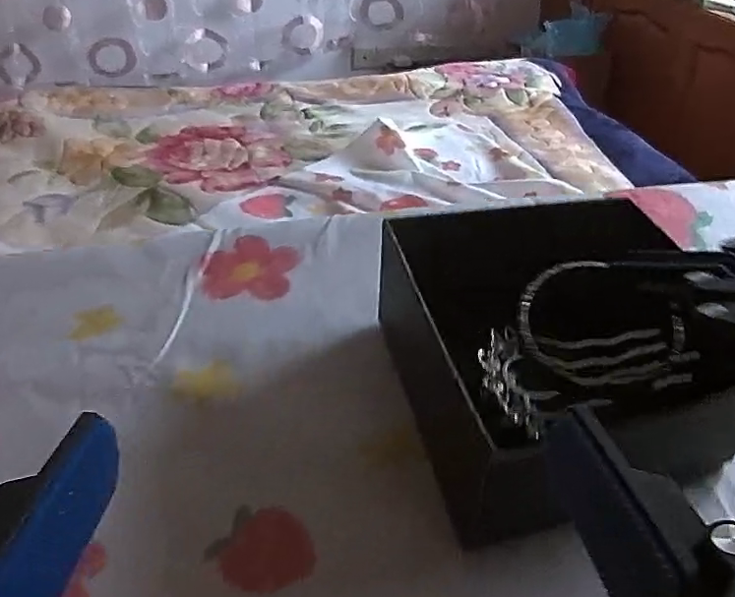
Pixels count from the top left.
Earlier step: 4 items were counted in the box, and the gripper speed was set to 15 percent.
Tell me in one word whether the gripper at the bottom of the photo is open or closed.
Open
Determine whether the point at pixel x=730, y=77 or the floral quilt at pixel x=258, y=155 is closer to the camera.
The floral quilt.
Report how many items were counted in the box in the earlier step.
4 items
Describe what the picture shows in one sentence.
A gripper with one blue and one black finger is over a white cloth printed with flowers and strawberries, next to an open black box holding silvery jewelry-like items, with a floral-covered bed behind.
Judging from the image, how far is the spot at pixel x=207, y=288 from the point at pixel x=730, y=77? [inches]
Around 63.0 in.
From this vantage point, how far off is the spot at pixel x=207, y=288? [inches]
Around 12.0 in.
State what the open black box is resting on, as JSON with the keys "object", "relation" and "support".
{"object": "open black box", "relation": "on", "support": "white cloth with flower and strawberry print"}
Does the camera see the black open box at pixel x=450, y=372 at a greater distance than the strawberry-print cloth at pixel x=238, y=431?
No.
